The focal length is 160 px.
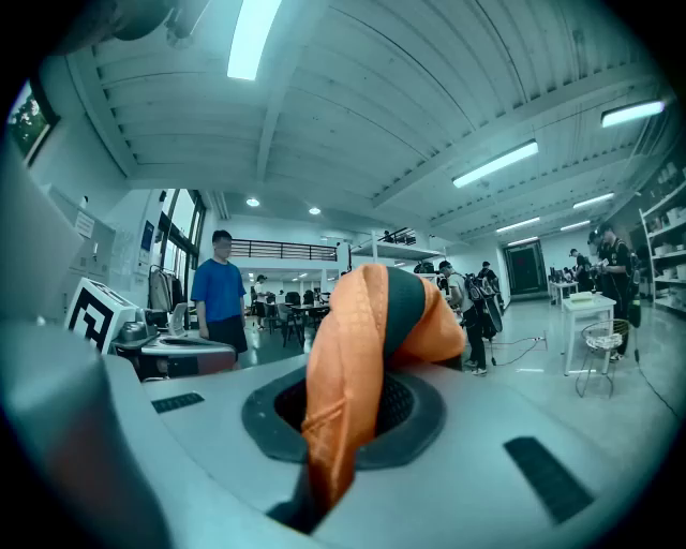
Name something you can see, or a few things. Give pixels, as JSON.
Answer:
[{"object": "cloth", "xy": [364, 354]}]

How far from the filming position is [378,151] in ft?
5.706

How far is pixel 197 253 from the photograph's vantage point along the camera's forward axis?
472.4 cm

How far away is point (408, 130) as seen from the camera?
1.390m

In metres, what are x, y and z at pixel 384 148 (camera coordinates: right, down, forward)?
(0.461, -1.486, 1.678)

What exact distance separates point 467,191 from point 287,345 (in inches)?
185.20

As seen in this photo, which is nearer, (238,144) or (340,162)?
(238,144)

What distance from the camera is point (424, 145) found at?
1578 millimetres

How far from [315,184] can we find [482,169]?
2313 mm

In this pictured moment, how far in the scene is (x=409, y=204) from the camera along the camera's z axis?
3028 mm

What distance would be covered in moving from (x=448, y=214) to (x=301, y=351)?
14.391 feet

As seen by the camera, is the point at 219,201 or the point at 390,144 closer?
the point at 390,144

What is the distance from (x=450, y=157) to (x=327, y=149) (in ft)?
4.965

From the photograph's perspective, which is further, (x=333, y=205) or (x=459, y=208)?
(x=459, y=208)

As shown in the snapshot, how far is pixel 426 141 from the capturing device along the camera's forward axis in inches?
59.64

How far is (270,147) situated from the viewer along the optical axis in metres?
1.522

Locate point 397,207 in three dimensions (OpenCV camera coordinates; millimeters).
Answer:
(1054, -1300, 3164)

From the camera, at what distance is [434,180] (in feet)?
7.437
